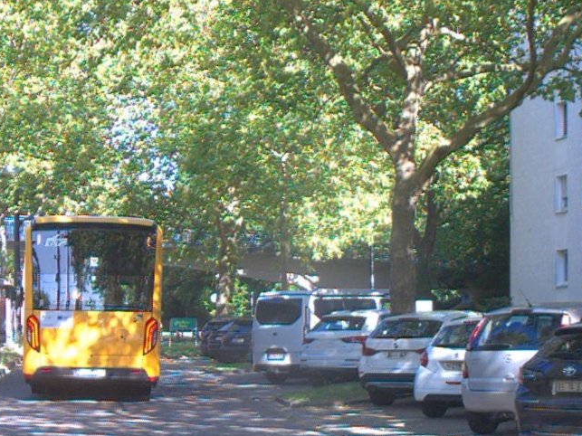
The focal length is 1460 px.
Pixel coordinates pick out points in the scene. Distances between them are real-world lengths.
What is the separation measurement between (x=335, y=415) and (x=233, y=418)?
60.6 inches

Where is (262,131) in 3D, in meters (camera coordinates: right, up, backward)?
(-0.83, 2.31, -41.74)

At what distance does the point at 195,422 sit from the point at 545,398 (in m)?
6.72

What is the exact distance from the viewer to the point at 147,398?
26198 millimetres

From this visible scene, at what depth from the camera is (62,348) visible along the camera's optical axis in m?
25.8

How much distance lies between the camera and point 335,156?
45007 mm

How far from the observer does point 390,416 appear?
21.7 metres

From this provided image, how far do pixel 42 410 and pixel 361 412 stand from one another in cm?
499

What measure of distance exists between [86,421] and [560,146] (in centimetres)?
4161

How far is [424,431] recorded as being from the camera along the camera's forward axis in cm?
1898

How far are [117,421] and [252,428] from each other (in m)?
2.18

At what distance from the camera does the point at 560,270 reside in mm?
59469

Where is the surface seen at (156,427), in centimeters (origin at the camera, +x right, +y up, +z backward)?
(-180, -268, -1950)

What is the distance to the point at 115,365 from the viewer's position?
85.1 ft

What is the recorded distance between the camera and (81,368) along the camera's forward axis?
85.4 ft

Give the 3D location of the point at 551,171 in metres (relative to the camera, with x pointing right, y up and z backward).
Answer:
(10.22, 1.71, -60.09)

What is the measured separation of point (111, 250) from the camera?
2601cm
